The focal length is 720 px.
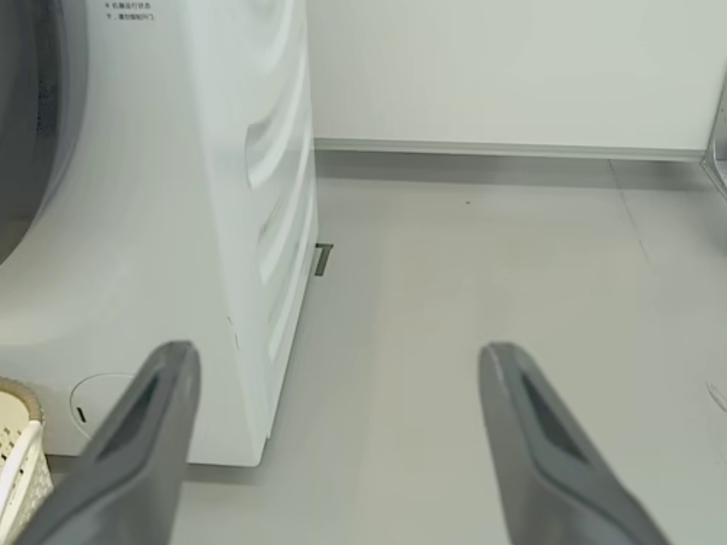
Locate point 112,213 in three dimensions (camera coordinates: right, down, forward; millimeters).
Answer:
(-175, -42, 494)

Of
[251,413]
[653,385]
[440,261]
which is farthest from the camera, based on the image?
[440,261]

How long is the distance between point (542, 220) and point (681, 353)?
32.0 cm

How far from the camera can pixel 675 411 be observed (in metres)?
0.722

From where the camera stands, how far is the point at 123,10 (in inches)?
16.64

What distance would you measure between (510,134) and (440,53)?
15.6 centimetres

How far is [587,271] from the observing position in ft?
3.096

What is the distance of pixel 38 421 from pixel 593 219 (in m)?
0.809

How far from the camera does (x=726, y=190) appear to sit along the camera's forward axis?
1.008 meters

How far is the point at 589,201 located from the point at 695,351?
35.6cm

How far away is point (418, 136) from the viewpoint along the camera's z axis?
1082 mm

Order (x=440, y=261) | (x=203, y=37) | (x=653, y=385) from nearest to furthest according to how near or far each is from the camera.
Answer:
(x=203, y=37)
(x=653, y=385)
(x=440, y=261)

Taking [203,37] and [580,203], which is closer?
[203,37]

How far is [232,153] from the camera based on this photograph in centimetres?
51.4

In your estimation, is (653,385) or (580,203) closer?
(653,385)

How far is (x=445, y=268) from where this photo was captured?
955 mm

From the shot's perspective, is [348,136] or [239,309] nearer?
[239,309]

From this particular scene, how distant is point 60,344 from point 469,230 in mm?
632

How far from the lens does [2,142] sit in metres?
0.428

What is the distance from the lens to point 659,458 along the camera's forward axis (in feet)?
2.198

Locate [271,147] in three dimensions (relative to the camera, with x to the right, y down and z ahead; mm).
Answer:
(-84, -111, 651)

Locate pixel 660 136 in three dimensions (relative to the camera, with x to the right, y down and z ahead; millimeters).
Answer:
(414, -190, 1061)

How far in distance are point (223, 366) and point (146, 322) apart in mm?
70
